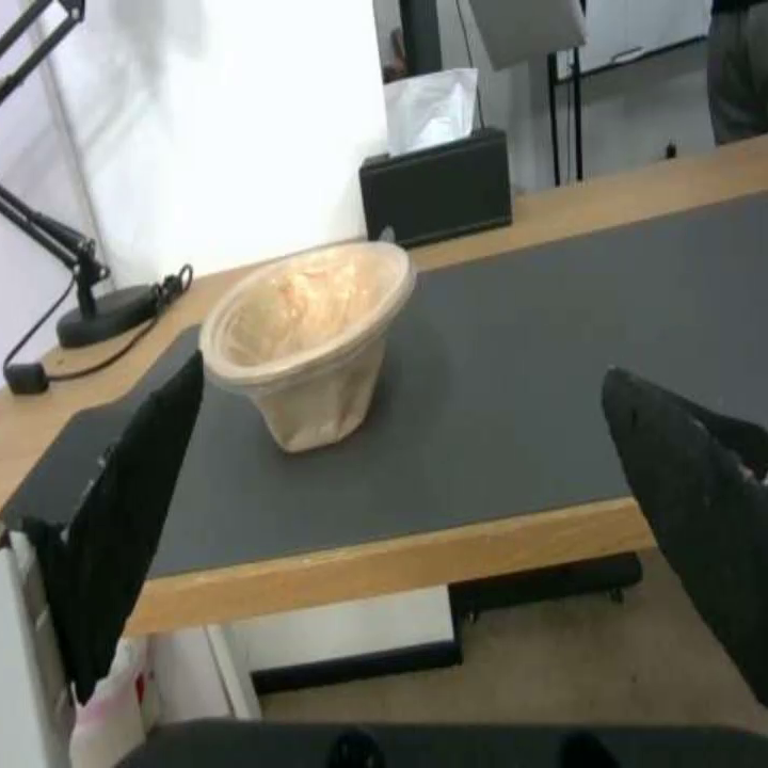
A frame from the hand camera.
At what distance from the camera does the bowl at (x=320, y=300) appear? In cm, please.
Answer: 44.7 cm.
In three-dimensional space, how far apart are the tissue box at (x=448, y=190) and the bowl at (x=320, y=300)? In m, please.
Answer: Straight line: 0.312 m.
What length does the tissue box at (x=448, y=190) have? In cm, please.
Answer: It comes to about 18.9 cm.
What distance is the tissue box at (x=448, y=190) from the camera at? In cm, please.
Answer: It's 68.3 cm away.
